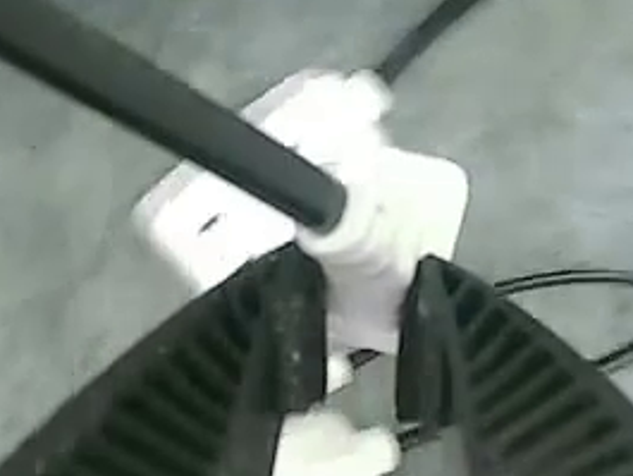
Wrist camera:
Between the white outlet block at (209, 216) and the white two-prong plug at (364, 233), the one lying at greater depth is the white outlet block.
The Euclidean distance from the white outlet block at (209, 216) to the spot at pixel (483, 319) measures 0.112 m.
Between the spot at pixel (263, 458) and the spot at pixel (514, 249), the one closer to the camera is the spot at pixel (263, 458).
